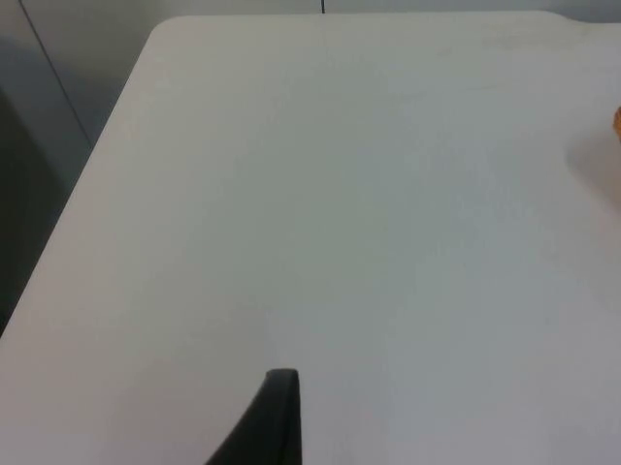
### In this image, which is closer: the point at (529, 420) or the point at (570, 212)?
the point at (529, 420)

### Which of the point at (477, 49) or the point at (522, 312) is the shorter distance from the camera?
the point at (522, 312)

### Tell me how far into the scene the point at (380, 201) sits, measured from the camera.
around 539 mm

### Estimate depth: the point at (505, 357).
around 432 mm

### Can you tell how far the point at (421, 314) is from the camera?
around 459 mm

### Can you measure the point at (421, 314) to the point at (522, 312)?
around 75 mm

